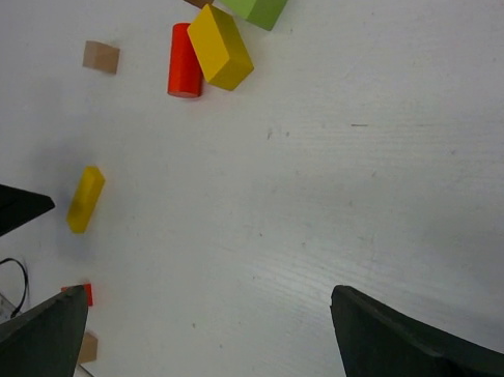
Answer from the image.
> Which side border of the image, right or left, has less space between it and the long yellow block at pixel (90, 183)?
left
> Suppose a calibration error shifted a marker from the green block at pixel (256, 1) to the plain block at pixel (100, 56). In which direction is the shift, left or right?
left
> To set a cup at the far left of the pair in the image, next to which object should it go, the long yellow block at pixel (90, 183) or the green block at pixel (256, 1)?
the long yellow block
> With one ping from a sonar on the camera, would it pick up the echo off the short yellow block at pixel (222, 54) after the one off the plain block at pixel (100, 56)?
no
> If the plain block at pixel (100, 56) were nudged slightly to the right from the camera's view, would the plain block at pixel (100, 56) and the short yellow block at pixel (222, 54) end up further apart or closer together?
closer together
